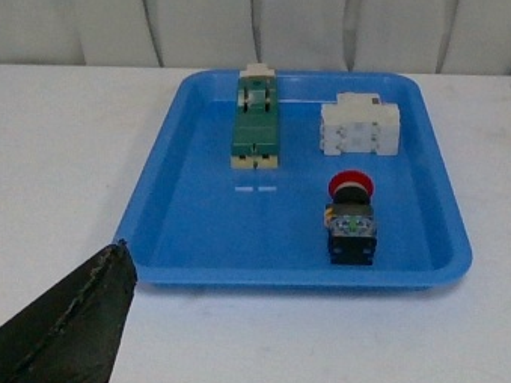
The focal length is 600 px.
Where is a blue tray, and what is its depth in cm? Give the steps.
Position in the image: (204, 223)
Endpoints: (140, 178), (449, 181)
Apparent size = sqrt((449 - 140)^2 + (181 - 178)^2) = 309 px
Actual size: about 25.9 cm
Distance = focal length * actual size / apparent size = 600 * 25.9 / 309 = 50.3 cm
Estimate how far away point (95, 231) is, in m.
0.494
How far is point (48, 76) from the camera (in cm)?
72.7
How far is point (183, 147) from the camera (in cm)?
58.1
